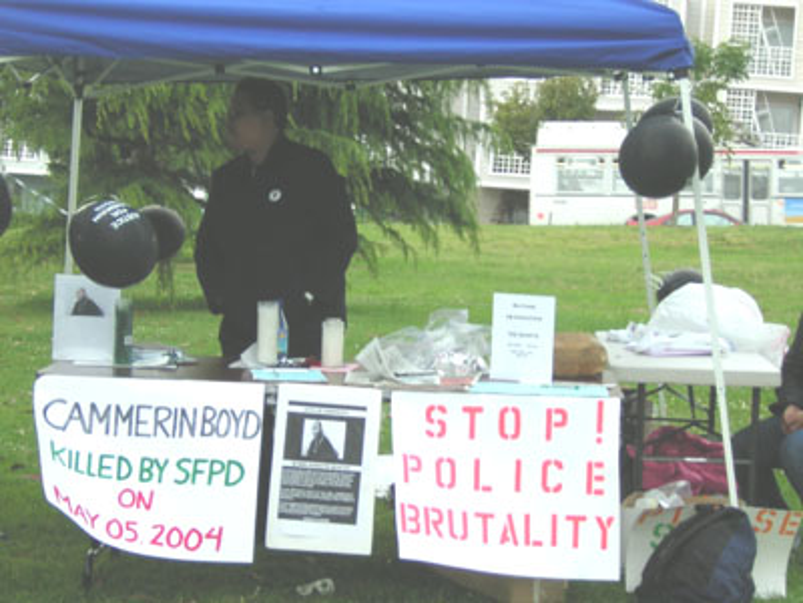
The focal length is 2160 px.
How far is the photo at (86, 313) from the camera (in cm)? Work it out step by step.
Opposite edges: (83, 275), (83, 363)
True size ≈ 28.8 cm
Apparent size = 363 − 275 = 88 px
Distance = focal length × true size / apparent size = 2160 × 28.8 / 88 = 706.9 cm
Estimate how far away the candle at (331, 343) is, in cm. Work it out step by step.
Opposite edges: (333, 317), (331, 368)
True size ≈ 17.0 cm
Apparent size = √((333 − 331)² + (368 − 317)²) = 51 px
Distance = focal length × true size / apparent size = 2160 × 17.0 / 51 = 720.0 cm
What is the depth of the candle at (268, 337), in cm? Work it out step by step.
Opposite edges: (268, 300), (268, 366)
True size ≈ 21.6 cm
Apparent size = 366 − 300 = 66 px
Distance = focal length × true size / apparent size = 2160 × 21.6 / 66 = 706.9 cm
